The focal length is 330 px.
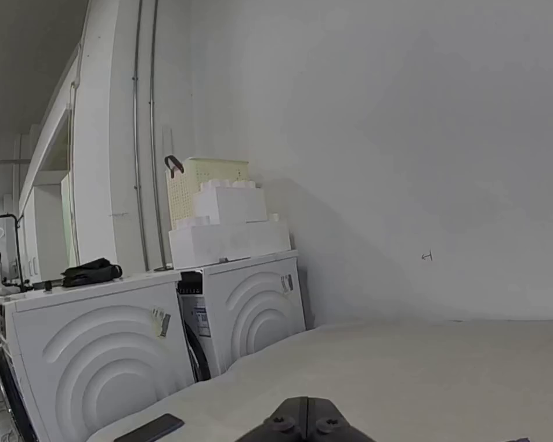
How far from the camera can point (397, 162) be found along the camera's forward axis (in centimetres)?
133.7

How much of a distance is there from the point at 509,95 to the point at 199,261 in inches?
52.81

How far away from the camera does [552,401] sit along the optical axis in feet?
1.342

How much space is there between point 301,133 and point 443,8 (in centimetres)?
93.6

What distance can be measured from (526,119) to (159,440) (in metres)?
1.531

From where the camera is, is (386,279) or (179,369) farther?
(386,279)

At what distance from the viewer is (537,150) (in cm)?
94.6

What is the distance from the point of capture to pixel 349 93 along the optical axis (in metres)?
1.485

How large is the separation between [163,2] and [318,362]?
272.1cm

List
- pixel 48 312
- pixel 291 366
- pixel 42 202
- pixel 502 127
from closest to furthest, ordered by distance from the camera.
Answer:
pixel 48 312 < pixel 291 366 < pixel 502 127 < pixel 42 202

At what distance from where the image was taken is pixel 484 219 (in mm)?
1097

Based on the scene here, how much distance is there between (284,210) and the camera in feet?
5.777

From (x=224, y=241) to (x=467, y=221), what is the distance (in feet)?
3.157

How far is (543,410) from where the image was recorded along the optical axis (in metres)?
0.395

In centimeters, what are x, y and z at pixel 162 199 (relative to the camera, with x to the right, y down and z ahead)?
(-72.4, -14.8, 202.8)

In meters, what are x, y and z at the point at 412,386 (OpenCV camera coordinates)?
(0.315, 0.383, 0.657)

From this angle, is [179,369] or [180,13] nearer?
[179,369]

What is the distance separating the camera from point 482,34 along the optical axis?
1.045 meters

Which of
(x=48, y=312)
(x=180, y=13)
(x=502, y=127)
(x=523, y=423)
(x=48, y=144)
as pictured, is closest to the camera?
(x=523, y=423)

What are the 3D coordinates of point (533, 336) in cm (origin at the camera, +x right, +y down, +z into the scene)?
(77.3, 33.2, 74.3)

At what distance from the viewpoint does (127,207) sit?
1848 millimetres

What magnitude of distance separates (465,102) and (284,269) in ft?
3.474

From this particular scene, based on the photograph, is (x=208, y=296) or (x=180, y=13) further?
(x=180, y=13)
